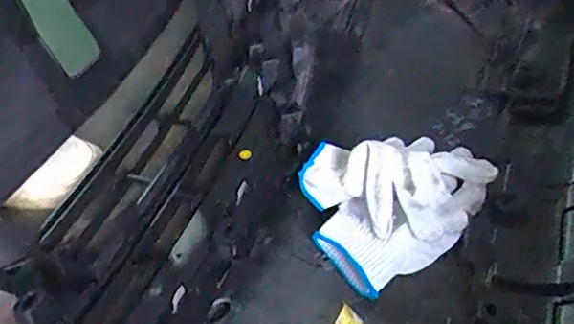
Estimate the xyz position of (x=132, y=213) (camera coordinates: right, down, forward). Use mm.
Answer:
(-154, 51, 547)

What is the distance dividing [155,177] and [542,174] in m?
0.395

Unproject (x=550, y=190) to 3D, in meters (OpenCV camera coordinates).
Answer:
(0.259, 0.028, 0.540)

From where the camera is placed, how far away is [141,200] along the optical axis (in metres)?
0.559

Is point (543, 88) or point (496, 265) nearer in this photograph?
point (496, 265)

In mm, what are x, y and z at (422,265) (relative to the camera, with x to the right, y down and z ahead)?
(124, 95, 505)

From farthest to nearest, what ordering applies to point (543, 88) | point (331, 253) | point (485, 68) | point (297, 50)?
point (297, 50) → point (485, 68) → point (543, 88) → point (331, 253)

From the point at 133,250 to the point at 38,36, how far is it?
0.242 m

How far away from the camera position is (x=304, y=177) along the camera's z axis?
1.751 ft

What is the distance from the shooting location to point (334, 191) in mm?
527

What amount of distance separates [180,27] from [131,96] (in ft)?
0.379

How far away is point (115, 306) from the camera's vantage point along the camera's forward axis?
17.81 inches

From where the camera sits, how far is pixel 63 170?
60.4 cm

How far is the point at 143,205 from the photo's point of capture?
0.553 metres

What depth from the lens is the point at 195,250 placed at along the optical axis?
50.2 cm

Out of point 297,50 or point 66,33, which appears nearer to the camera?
point 66,33

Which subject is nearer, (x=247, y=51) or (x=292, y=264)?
(x=292, y=264)

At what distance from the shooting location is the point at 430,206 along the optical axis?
1.692 ft

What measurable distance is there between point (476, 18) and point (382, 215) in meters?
0.334

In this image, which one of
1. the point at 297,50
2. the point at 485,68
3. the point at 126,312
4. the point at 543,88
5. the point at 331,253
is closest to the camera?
the point at 126,312

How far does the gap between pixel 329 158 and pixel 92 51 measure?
28.6 cm

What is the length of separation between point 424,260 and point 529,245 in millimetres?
106

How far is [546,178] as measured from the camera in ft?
1.786
